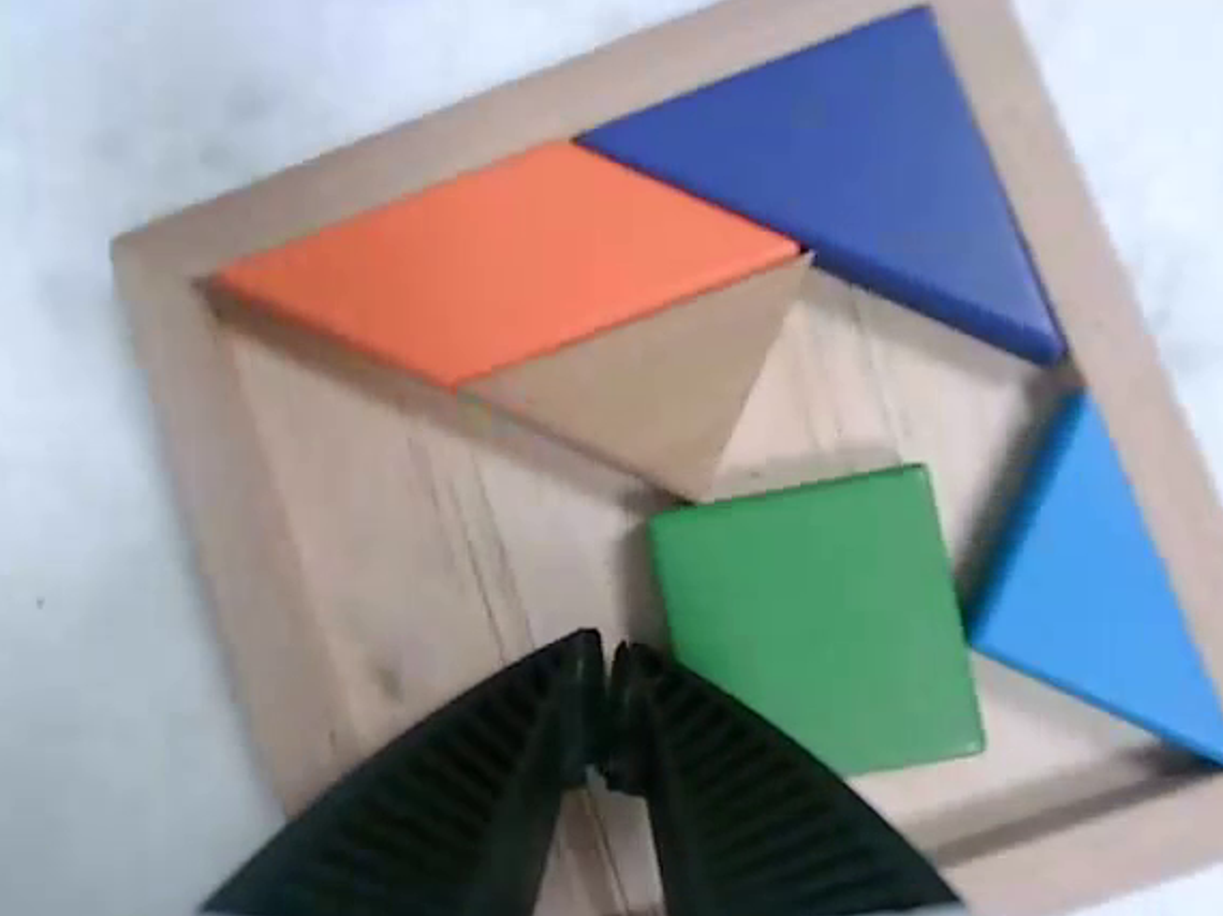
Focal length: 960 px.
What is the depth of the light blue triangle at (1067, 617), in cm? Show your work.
Actual span ≈ 2.8 cm
Endpoints: (983, 653), (1167, 575)
Apparent span = √((1167 − 983)² + (653 − 575)²) = 200 px
Distance = focal length × actual span / apparent span = 960 × 2.8 / 200 = 13.4 cm
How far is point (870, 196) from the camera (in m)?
0.137
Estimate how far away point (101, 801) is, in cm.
14.1
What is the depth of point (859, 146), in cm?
13.7
